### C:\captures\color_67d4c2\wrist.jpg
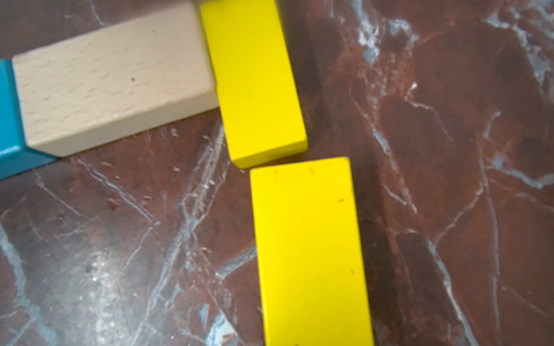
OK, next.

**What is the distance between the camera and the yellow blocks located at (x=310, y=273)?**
3.7 inches.

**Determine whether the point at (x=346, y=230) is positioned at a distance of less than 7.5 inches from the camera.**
Yes.

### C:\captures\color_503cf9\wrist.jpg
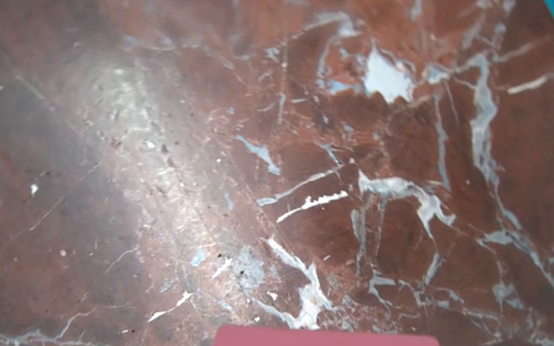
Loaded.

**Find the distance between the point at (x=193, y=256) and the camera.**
6.1 inches.

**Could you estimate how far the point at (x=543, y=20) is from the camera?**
4.4 inches.

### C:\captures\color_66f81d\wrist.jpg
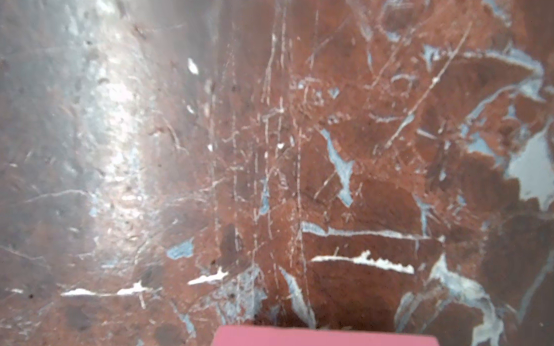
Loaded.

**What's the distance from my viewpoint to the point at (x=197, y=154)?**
3.9 inches.

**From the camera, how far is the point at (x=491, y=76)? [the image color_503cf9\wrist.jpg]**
4.6 inches.

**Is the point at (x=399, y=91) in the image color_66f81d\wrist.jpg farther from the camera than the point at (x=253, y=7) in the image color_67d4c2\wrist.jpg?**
No.

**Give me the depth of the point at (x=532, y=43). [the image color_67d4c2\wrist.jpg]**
4.3 inches.

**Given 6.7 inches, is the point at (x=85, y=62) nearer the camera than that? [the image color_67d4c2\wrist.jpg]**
Yes.

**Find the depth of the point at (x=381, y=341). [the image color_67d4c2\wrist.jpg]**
4.0 inches.

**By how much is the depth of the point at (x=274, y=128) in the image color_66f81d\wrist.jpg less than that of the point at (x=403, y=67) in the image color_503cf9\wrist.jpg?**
1.2 inches.

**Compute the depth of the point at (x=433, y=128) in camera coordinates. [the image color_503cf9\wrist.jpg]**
4.9 inches.

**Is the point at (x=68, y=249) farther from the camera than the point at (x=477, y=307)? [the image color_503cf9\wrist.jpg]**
Yes.

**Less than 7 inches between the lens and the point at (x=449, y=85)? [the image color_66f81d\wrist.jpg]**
Yes.

